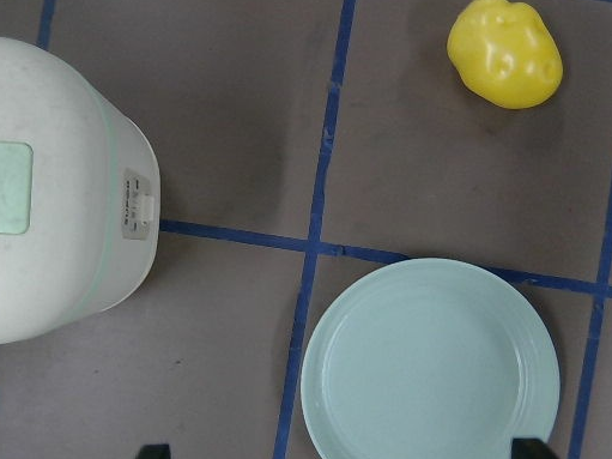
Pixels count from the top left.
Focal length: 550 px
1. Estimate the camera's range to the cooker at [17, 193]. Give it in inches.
That's 10.6 inches.
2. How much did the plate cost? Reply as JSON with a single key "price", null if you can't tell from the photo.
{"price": null}
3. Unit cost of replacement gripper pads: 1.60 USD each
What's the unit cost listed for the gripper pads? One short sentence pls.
The gripper pads cost 1.60 USD each.
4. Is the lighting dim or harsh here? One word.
Dim
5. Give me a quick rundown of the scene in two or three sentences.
A pale green plate, a yellow bell-pepper-shaped item and a rounded white appliance sit on a grey-brown surface. Dark blue lines cross the surface in a grid. Dark tips show at the bottom edge, probably the gripper's.
